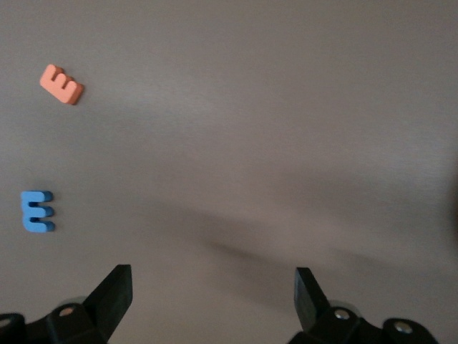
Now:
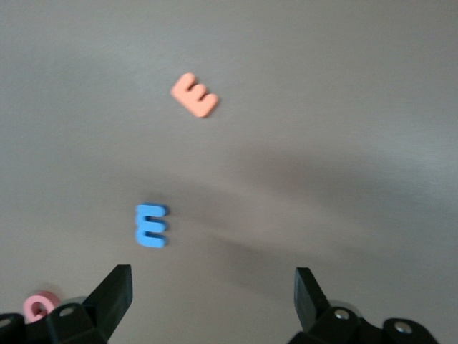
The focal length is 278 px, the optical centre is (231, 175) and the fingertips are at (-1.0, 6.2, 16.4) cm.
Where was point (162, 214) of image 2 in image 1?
[46, 199]
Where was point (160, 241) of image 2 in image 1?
[46, 226]
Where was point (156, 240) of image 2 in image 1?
[42, 225]
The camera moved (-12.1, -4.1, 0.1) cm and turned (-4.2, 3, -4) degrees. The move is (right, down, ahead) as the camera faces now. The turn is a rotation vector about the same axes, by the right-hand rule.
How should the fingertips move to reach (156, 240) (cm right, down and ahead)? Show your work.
In image 1: (42, 225)
Lens distortion: small
Without the rotation = (42, 225) rotated by (4.2, -3, 4) degrees = (19, 192)
Shift in x = 19 - 156 = -137 px
Pixels from centre = 19 - 231 = -212 px
Depth = (focal length * move right - pixels from centre * move ahead) / shift = (278 * (-12.1) - (-212) * 0.1) / (-137) = (-3363.8 - (-21.2)) / (-137) = -3342.6 / (-137) = 24.4 cm
Right of the camera = (x - centre x) * depth / focal length = (156 - 231) * 24.4 / 278 = -6.6 cm
Down from the camera = (y - centre y) * depth / focal length = (240 - 175) * 24.4 / 278 = 5.7 cm
From the fingertips = (right, down, depth) - fingertips = (-6.6, 5.7, 24.4) - (-1.0, 6.2, 16.4) = (-5.6, -0.5, 8.0) cm
Between the fingers? no
